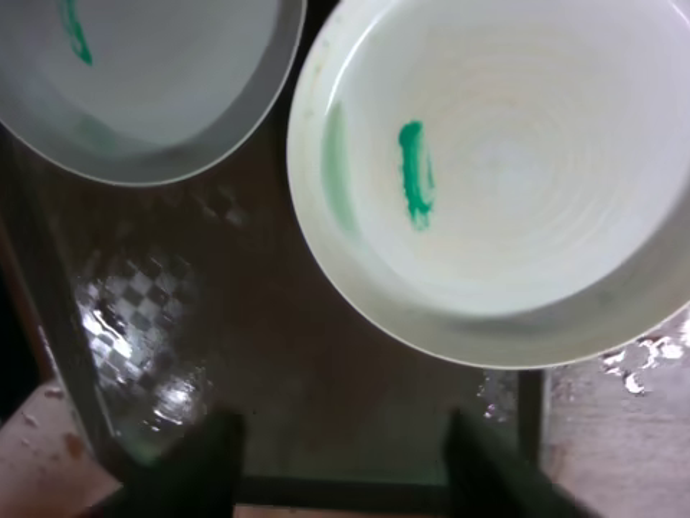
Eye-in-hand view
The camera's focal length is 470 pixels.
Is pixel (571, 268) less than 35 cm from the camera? yes
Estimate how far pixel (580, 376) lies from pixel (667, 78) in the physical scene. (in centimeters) 15.3
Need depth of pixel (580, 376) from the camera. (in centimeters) 25.6
